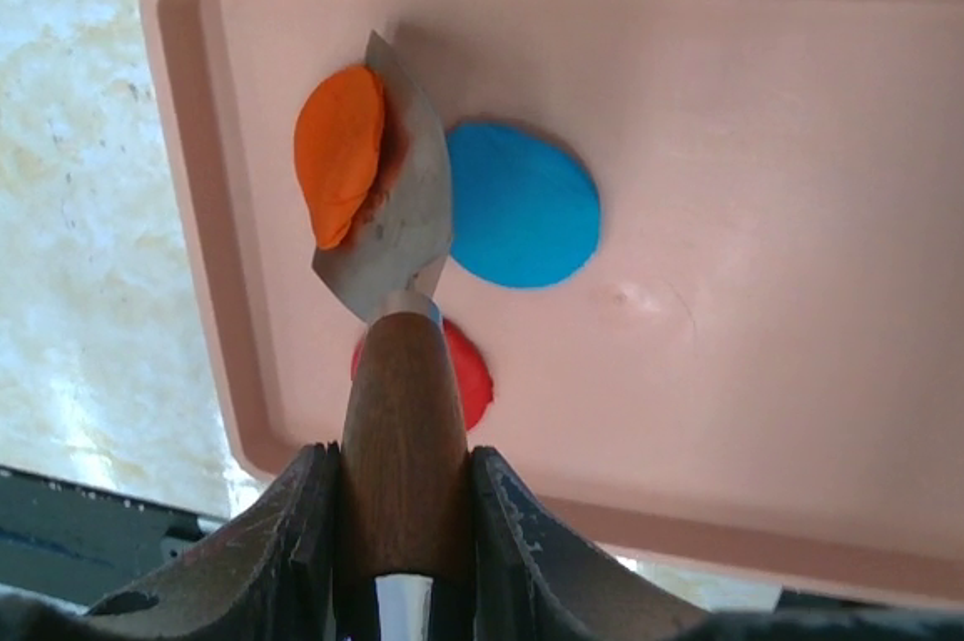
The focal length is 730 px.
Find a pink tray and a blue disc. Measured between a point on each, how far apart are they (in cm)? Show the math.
Pink tray: at (816, 404), depth ≈ 27.4 cm
Blue disc: at (525, 187), depth ≈ 25.5 cm
Gap in the image plane ≈ 13.8 cm
Depth gap = 27.4 - 25.5 = 1.9 cm
Straight-line distance = sqrt(gap in the image plane^2 + depth gap^2) = sqrt(13.8^2 + 1.9^2) = 13.9 cm
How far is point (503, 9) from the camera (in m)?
0.234
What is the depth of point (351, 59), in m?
0.256
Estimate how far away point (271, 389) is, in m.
0.343
